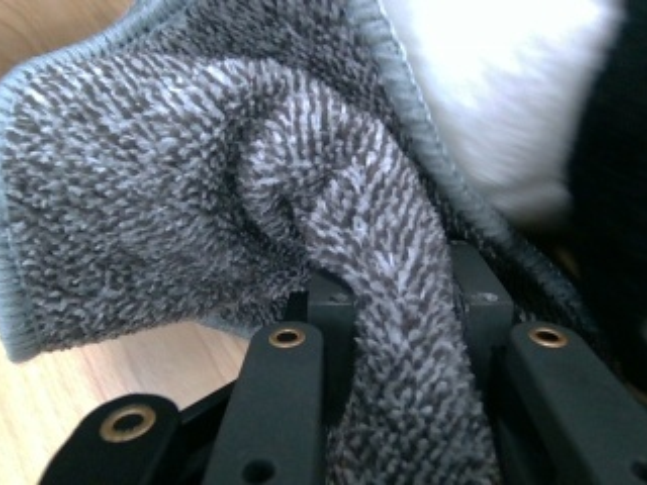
### Need depth of the grey towel at 178,192 from the camera. Measure in centimeters.
8.6 cm.

### Range to point 138,199 (centimeters)?
8.5 cm.

